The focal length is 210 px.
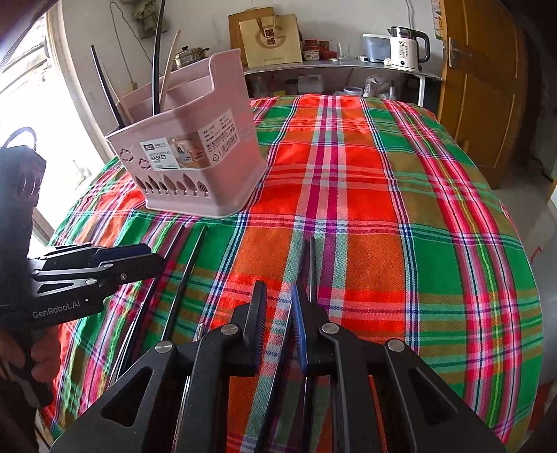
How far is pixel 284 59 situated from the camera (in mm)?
893

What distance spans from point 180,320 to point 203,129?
14.0 cm

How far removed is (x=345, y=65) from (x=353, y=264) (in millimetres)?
1024

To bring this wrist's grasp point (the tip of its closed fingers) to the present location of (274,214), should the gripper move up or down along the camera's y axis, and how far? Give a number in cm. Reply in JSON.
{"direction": "up", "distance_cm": 5.4}

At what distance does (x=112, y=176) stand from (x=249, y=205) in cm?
35.3

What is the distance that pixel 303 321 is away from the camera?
0.084 metres

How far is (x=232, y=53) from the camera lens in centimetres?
13.1

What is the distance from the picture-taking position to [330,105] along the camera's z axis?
35.3cm

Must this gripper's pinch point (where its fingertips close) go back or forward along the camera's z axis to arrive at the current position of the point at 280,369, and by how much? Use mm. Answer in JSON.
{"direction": "back", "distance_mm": 21}

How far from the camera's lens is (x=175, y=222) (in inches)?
7.99

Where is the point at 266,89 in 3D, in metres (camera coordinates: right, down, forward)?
(-0.064, -0.937, 1.162)

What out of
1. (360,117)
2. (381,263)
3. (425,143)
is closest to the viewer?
(381,263)

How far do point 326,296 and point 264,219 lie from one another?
0.085 metres

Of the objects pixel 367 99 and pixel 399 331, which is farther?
pixel 367 99

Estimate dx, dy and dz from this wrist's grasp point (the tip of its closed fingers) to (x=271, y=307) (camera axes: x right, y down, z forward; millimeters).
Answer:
(-4, 11, 5)

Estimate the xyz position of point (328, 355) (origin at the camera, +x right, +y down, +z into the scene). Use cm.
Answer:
(1.9, 4.4, 6.8)

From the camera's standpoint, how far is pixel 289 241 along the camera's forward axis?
0.164 meters

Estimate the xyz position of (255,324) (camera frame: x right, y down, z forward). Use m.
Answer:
(-0.009, 0.037, 0.082)

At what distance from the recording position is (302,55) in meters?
0.935

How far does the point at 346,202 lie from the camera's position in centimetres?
17.8

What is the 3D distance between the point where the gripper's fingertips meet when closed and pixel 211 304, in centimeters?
5.1

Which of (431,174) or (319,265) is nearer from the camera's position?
(319,265)

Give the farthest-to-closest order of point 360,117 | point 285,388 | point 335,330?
point 360,117
point 285,388
point 335,330

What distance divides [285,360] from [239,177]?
15.6 cm

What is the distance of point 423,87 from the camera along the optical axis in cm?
67.0

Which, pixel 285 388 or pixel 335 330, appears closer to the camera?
pixel 335 330
